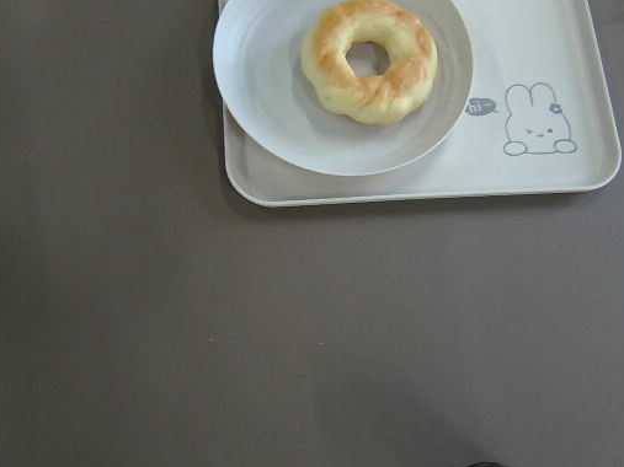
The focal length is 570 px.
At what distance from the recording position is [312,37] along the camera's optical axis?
17.40 inches

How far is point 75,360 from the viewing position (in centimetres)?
39.9

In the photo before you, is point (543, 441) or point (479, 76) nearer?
point (543, 441)

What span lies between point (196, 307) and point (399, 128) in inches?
8.14

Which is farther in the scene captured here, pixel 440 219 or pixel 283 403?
pixel 440 219

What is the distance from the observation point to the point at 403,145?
44.5 centimetres

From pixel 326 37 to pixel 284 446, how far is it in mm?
301

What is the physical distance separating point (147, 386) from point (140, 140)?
0.607 ft

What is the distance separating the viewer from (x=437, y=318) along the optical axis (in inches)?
16.34

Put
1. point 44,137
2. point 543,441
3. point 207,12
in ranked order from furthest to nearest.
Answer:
point 207,12, point 44,137, point 543,441

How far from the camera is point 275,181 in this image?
43.7 cm

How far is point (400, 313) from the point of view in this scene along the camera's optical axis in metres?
0.415

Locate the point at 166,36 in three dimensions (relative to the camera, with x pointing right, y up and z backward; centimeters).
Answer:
(-11.7, 15.9, -47.1)

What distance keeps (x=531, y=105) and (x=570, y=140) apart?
0.140 ft

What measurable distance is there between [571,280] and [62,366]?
37.4 cm

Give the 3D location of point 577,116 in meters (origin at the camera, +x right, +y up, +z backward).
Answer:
(0.216, 0.096, -0.464)

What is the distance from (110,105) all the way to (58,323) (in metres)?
0.172

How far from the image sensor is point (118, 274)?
1.366 feet

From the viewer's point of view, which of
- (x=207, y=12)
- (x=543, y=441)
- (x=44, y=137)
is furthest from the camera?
(x=207, y=12)

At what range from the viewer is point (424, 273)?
42.4 cm

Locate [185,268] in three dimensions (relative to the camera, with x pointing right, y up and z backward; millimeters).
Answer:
(-92, -26, -419)

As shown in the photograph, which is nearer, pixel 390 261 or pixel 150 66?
pixel 390 261

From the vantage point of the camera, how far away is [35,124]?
446 millimetres
